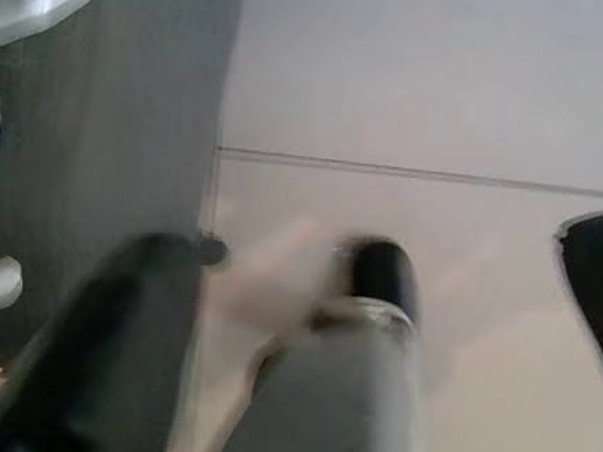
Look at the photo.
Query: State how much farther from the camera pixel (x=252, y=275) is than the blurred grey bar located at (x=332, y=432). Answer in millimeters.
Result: 455
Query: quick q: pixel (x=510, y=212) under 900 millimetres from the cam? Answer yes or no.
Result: yes
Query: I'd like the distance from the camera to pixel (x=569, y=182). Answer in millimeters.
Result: 583
